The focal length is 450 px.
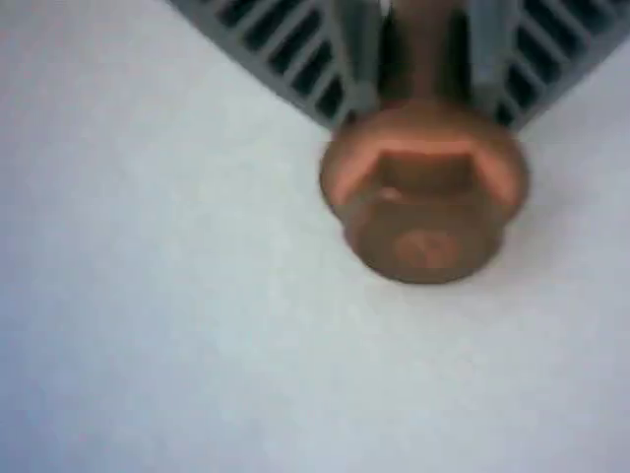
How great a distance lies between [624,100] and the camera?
0.119 m

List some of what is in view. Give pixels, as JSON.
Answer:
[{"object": "copper bolt", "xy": [425, 197]}]
